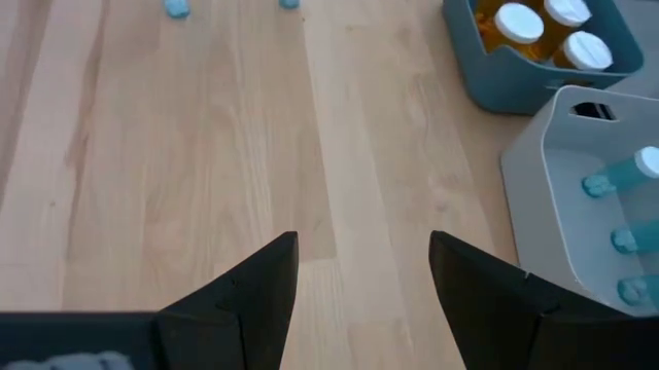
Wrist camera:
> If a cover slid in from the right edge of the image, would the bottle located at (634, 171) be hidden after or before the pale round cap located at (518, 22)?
before
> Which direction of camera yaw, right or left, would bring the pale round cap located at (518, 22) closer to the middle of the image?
right
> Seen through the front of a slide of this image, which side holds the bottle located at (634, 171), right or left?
right
